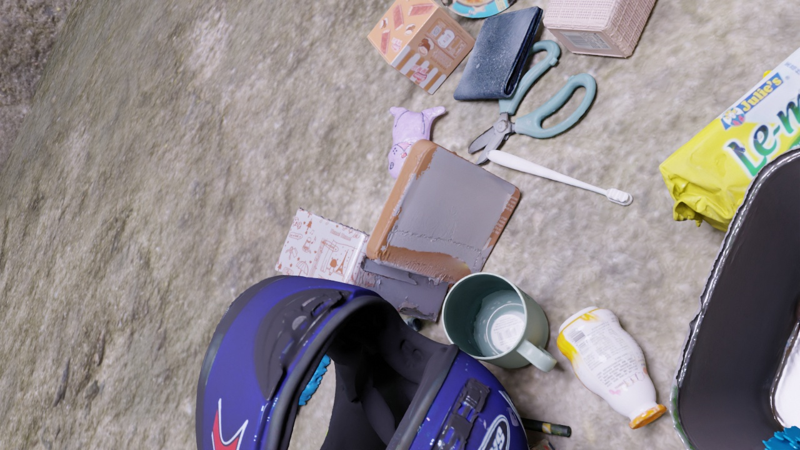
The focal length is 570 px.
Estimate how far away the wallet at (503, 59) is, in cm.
71.6
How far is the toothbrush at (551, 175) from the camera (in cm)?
63.1
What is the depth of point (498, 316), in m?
0.529
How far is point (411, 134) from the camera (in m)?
0.749
